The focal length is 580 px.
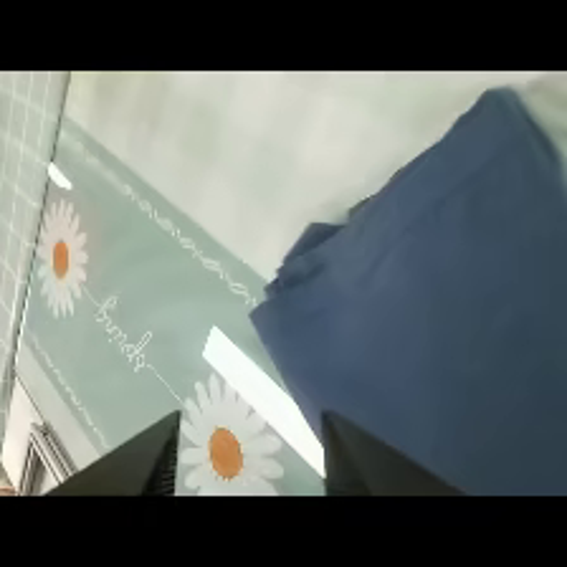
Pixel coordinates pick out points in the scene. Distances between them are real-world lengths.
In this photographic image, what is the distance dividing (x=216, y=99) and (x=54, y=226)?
312 mm

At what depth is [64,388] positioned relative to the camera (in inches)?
26.30

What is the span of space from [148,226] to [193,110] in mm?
112

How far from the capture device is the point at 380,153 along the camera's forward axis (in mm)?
320

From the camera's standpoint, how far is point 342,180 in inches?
13.43

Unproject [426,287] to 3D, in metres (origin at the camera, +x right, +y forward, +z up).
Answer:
(0.091, 0.291, 0.014)

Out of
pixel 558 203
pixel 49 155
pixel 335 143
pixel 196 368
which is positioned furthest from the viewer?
pixel 49 155

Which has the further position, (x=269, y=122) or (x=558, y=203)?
(x=269, y=122)

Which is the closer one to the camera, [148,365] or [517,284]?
[517,284]

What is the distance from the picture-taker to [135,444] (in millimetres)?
163

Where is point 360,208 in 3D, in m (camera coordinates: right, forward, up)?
(0.064, 0.323, 0.059)

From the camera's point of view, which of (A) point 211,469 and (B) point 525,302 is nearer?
(B) point 525,302

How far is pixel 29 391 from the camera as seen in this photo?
75.3 cm

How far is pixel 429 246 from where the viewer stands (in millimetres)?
289

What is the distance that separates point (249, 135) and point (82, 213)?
10.58 inches

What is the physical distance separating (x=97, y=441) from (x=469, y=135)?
0.48 m

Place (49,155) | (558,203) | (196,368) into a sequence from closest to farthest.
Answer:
(558,203)
(196,368)
(49,155)

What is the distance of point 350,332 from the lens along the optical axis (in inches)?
12.95

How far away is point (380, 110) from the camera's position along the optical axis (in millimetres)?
318

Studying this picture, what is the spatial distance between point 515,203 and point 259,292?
0.19 metres

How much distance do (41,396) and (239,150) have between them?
45.5 centimetres

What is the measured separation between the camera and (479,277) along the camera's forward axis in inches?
10.65

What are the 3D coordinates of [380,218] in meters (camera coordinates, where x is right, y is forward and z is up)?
(0.072, 0.308, 0.051)
